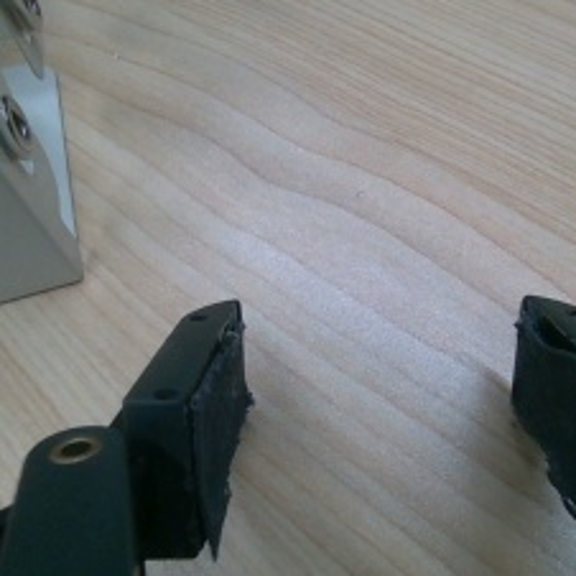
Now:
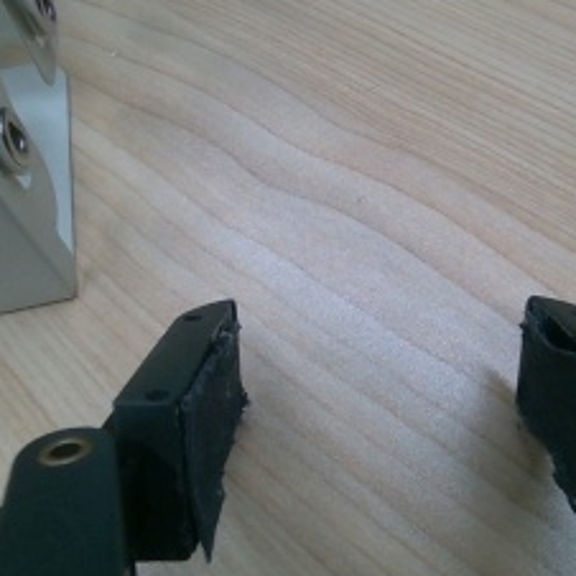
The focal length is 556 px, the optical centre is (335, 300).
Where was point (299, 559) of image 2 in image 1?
[301, 545]
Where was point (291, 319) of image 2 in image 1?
[292, 313]
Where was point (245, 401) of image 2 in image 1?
[250, 401]
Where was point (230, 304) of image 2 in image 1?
[235, 304]
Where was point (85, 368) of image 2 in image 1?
[91, 363]
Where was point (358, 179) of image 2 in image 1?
[356, 174]
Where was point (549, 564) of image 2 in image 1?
[547, 548]
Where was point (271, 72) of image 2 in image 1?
[270, 70]
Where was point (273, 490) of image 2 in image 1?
[276, 479]
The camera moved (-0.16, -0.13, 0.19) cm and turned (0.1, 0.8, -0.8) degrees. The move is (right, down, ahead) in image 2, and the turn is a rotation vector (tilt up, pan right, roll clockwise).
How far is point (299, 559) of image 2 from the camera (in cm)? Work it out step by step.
In image 1: (301, 545)
Lens distortion: small
Corrected for the turn = (301, 545) rotated by (-0.1, -0.8, 0.8) degrees = (290, 546)
Shift in y = 546 − 559 = -13 px
Pixels from centre = 546 − 300 = 246 px
Depth = (focal length × move down − pixels from centre × move ahead) ÷ shift = (556 × (-0.13) − 246 × 0.19) ÷ (-13) = (-72.28 − 46.74) ÷ (-13) = -119.02 ÷ (-13) = 9.2 cm
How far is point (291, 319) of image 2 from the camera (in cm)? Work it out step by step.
In image 1: (292, 313)
Lens distortion: small
Corrected for the turn = (292, 313) rotated by (-0.1, -0.8, 0.8) degrees = (284, 313)
Shift in x = 284 − 291 = -7 px, too small to triangulate
Depth ≈ 11.8 cm
